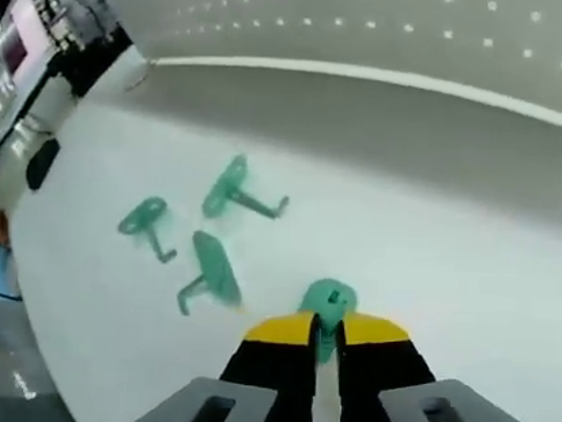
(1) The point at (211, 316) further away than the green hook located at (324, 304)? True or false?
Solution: True.
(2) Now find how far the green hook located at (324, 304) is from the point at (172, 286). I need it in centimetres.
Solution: Straight line: 10.4 centimetres.
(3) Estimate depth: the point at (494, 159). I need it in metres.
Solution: 0.133 metres or so.
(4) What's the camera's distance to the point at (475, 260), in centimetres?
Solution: Around 11.8 centimetres.
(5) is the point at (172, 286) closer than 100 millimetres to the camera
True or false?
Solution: False.
